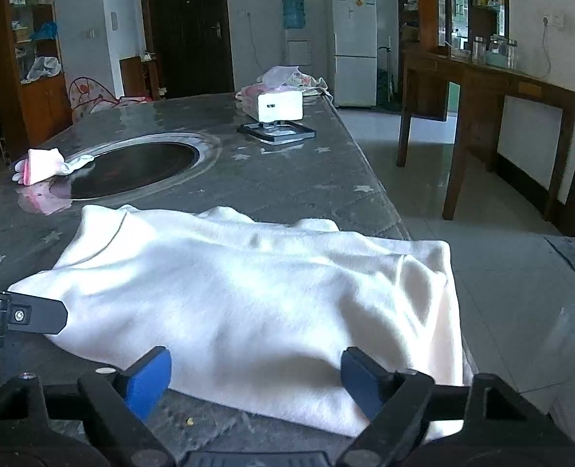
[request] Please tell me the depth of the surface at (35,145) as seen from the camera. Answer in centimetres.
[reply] Roughly 278.2 centimetres
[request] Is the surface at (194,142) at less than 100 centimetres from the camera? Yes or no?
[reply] Yes
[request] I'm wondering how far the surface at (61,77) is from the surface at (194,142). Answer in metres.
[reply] Roughly 3.681 metres
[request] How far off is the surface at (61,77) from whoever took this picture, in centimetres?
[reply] Roughly 304.9 centimetres
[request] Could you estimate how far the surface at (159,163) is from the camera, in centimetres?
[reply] Roughly 49.0 centimetres
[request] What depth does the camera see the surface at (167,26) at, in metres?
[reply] Roughly 3.840 metres
